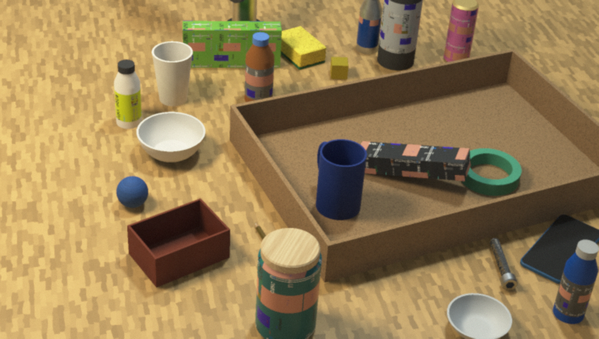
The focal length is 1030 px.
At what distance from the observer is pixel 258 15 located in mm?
2246

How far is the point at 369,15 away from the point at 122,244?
75.3 centimetres

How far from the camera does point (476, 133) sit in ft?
6.328

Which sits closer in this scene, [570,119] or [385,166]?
[385,166]

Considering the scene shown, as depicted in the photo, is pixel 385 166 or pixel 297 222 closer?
pixel 297 222

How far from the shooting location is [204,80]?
202.6 cm

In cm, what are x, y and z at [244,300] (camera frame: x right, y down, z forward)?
(-8.3, 19.6, 154.6)

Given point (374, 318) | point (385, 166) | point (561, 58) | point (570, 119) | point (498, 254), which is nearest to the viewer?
point (374, 318)

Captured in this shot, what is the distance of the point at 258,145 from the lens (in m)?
1.736

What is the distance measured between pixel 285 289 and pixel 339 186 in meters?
0.301

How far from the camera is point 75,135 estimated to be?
1857 millimetres

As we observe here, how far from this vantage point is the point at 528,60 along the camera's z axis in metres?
2.159

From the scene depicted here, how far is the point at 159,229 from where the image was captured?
63.79 inches

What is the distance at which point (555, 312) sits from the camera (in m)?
1.554

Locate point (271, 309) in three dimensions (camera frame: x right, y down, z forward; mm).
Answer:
(-39, 195, 1437)

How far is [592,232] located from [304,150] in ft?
1.694

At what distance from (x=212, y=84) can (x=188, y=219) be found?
0.443 metres
